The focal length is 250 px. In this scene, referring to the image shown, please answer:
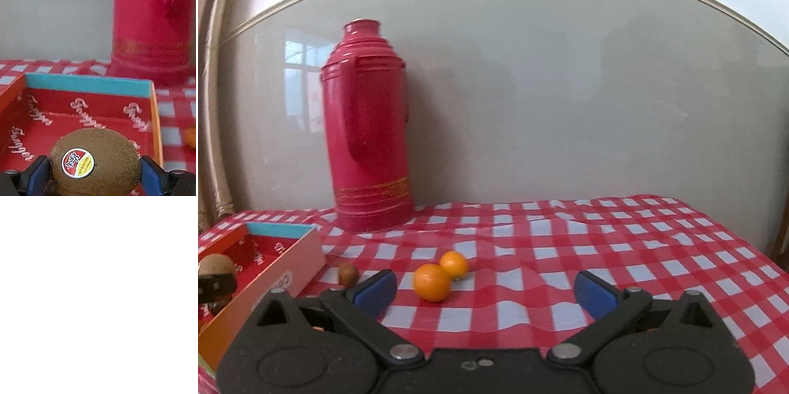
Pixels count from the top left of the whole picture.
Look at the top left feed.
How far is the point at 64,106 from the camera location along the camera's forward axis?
1.048 feet

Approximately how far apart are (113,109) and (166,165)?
10.1 centimetres

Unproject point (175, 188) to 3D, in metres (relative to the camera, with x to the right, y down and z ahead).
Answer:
(0.030, 0.035, 0.087)

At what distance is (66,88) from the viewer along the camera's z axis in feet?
1.012

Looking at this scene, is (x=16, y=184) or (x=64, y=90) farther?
(x=64, y=90)

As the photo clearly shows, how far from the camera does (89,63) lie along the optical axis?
489 mm

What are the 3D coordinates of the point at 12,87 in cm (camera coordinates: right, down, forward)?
(-10.1, -1.2, 27.9)

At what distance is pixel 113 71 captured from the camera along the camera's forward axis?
434 millimetres

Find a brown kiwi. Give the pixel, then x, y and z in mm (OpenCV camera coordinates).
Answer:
(95, 165), at (-1, 36, 126)

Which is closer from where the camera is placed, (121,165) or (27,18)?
(121,165)

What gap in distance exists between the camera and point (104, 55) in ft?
1.774

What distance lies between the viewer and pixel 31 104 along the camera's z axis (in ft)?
1.062

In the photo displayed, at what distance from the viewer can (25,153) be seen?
255 millimetres

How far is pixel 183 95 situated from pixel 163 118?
0.078 m

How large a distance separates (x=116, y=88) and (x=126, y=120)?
4.4 centimetres

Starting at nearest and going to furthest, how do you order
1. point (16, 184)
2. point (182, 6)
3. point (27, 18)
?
point (16, 184), point (182, 6), point (27, 18)

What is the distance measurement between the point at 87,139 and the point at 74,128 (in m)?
0.161

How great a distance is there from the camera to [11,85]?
27.7cm
